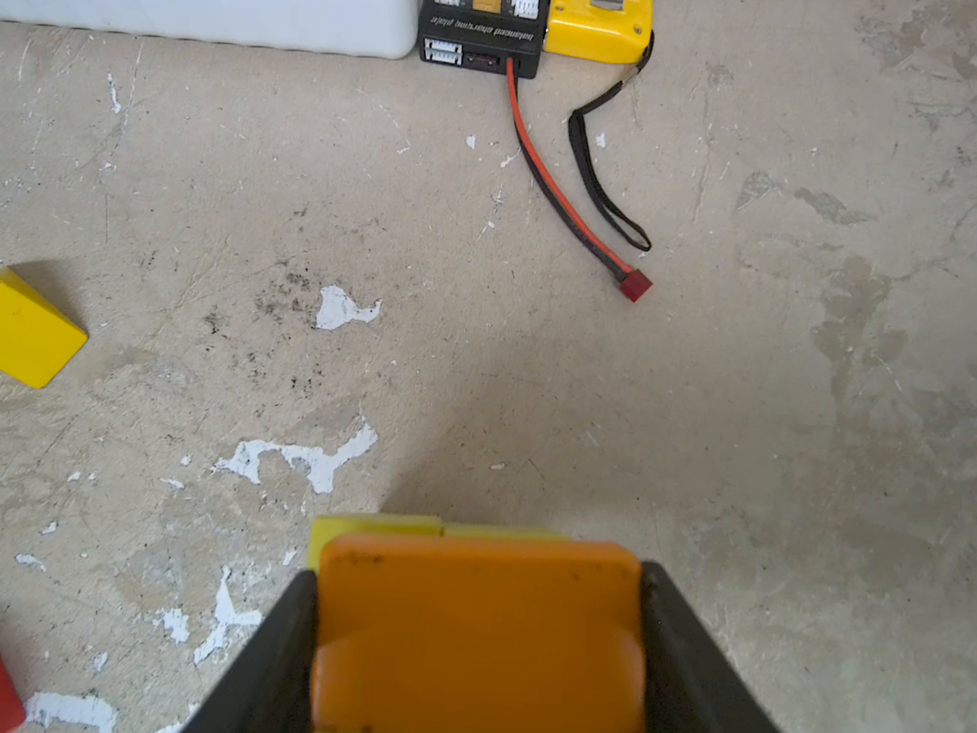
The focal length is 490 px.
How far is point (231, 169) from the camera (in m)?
0.256
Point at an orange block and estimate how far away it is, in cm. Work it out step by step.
Position in the image: (475, 638)
Edge pixels: (317, 633), (642, 642)
Size in pixels = sqrt((642 - 317)^2 + (642 - 633)^2) = 325 px
True size: about 5.4 cm
Depth = focal length * true size / size in pixels = 490 * 5.4 / 325 = 8.1 cm
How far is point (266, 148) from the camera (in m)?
0.261
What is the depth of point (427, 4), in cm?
27.4
